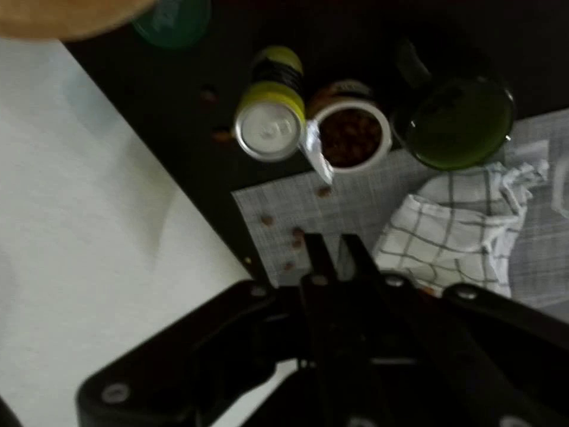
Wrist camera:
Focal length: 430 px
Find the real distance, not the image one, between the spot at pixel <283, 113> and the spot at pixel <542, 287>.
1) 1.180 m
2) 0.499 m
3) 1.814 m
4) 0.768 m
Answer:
2
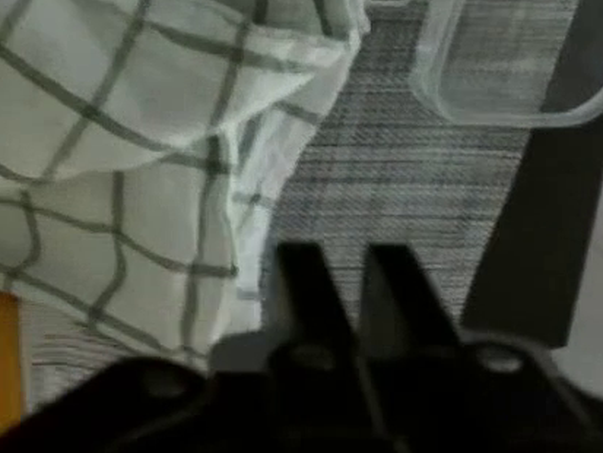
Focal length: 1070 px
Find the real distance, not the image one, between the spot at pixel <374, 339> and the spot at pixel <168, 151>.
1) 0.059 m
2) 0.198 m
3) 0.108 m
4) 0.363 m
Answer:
2
